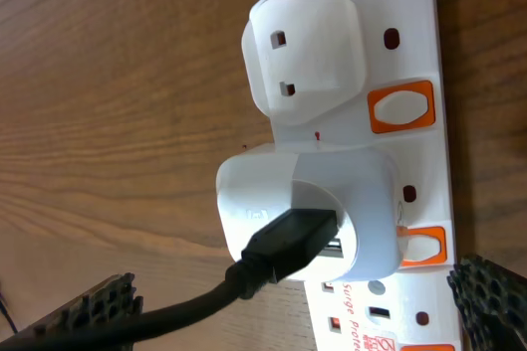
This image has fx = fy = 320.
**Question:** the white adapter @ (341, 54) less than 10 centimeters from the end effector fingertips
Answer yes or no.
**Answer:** yes

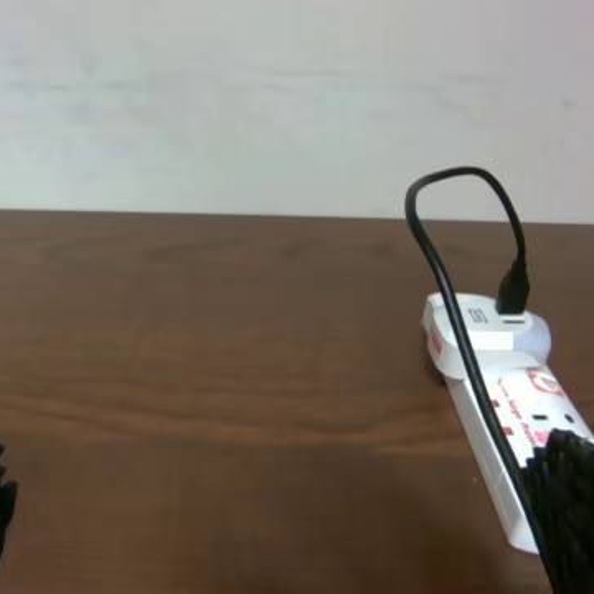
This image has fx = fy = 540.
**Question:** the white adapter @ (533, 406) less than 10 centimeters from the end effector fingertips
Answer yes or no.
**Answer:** no

